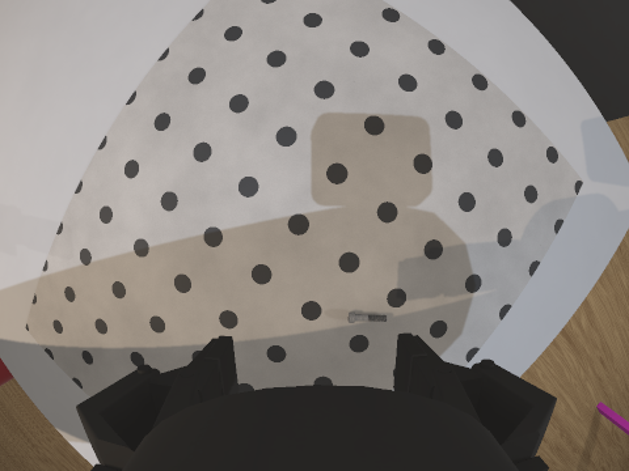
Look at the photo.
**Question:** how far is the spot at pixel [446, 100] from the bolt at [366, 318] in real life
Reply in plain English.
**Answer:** approx 6.6 in

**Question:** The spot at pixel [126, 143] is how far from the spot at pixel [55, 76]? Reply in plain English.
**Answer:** Best guess: 5.1 in.

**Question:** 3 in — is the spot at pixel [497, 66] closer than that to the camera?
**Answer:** no

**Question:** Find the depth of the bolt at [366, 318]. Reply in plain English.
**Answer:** It's roughly 8.3 in from the lens.

